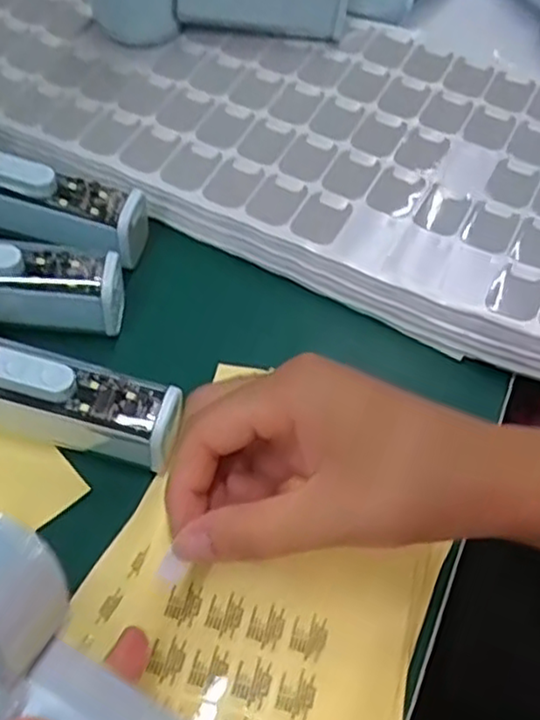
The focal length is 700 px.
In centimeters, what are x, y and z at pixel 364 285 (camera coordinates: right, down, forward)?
(4.8, -3.7, 35.4)

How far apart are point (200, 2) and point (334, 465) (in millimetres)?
335

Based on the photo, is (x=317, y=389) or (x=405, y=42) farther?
(x=405, y=42)

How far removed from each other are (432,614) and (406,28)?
14.65 inches

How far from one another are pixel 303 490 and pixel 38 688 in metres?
0.100

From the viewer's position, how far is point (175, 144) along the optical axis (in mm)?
403

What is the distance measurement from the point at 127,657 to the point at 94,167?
269 millimetres

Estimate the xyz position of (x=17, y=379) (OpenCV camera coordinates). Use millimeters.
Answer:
(-103, 8, 283)

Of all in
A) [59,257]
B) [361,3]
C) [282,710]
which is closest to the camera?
[282,710]

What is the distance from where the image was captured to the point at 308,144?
0.405 metres

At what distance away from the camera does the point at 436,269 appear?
35.8cm

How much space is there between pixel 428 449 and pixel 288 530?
5.3 cm

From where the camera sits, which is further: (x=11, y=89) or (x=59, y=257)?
(x=11, y=89)

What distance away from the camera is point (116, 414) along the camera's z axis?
11.36 inches

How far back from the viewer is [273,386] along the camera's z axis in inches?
9.10

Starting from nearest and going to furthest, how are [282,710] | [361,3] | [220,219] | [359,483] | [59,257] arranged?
1. [359,483]
2. [282,710]
3. [59,257]
4. [220,219]
5. [361,3]

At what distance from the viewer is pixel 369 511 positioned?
0.225 m

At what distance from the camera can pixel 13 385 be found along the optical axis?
285 millimetres

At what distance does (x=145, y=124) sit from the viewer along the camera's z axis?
16.07 inches

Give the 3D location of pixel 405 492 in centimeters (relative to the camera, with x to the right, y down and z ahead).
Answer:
(4.4, 4.3, 22.3)

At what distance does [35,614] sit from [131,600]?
93 mm

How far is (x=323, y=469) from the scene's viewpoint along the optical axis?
22.7cm

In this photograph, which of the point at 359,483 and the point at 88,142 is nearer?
the point at 359,483
